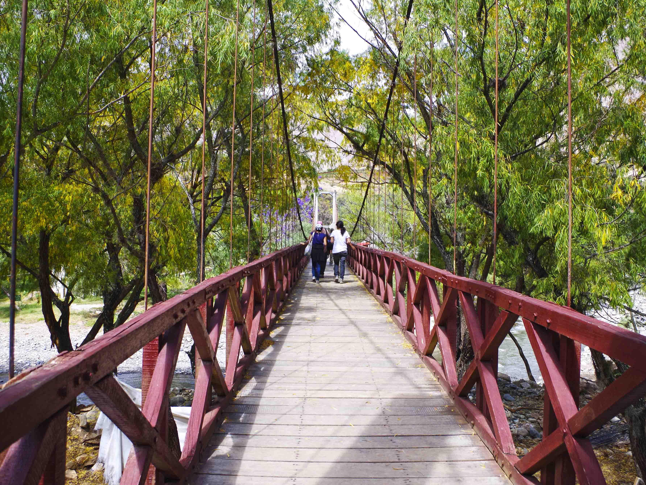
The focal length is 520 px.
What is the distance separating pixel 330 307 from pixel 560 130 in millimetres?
3849

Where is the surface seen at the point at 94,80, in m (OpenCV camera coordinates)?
(-2.99, -2.12, 6.89)

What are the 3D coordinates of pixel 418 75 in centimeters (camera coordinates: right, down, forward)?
(157, -274, 855)

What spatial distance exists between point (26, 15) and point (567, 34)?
2.44m

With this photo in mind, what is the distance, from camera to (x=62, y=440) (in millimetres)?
1186

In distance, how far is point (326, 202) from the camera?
39813mm

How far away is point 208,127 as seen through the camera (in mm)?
9154

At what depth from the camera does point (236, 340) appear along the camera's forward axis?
3.41 meters

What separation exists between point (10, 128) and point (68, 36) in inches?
64.4

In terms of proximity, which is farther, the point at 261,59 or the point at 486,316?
the point at 261,59

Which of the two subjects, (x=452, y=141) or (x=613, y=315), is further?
(x=613, y=315)

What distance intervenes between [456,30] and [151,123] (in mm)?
3711

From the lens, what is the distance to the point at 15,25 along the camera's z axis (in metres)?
6.23

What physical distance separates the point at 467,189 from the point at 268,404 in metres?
4.95

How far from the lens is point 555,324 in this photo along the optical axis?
177cm

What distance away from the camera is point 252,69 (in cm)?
635

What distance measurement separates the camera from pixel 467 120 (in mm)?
6981

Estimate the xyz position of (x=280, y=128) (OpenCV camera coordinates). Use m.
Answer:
(-1.01, -2.68, 12.34)

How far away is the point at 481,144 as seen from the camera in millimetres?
6099

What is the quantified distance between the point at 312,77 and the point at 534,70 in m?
5.30

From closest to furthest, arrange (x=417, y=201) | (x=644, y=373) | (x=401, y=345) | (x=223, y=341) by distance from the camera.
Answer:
1. (x=644, y=373)
2. (x=401, y=345)
3. (x=417, y=201)
4. (x=223, y=341)

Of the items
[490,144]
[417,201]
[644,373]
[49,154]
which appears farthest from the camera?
[417,201]
